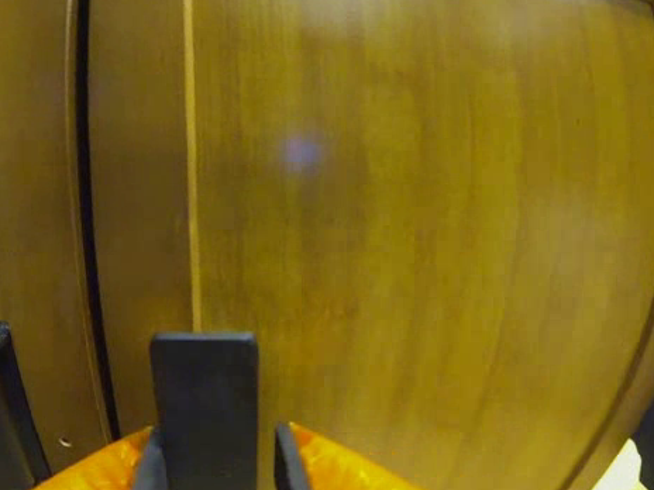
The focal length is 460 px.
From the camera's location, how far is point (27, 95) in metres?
0.110

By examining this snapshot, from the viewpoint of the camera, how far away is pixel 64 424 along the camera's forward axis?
0.143m

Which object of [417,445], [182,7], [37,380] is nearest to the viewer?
[182,7]

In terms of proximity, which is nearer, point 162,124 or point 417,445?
point 162,124

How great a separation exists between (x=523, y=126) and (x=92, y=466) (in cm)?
17.7

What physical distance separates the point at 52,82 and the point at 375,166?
0.343 ft

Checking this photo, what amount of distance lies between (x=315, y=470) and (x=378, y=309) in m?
0.064

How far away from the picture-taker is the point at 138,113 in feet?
0.384

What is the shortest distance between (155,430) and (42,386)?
2.10 inches

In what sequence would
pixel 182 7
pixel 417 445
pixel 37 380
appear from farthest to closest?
pixel 417 445
pixel 37 380
pixel 182 7

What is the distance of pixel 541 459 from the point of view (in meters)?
0.197

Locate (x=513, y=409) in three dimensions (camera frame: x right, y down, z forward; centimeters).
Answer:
(8.8, 8.1, 17.9)

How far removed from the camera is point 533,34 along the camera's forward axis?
132 mm

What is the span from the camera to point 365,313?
0.494 feet

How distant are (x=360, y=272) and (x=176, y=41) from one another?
99 millimetres

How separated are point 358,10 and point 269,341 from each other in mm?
123

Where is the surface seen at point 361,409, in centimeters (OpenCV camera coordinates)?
(1.6, 7.0, 16.2)

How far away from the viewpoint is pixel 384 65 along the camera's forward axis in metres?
0.126

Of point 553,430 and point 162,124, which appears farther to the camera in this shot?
point 553,430

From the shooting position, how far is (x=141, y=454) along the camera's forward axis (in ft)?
0.366

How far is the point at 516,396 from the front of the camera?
6.96 inches

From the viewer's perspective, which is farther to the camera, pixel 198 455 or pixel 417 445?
pixel 417 445

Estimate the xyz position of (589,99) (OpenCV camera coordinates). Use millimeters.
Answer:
(102, -58, 141)
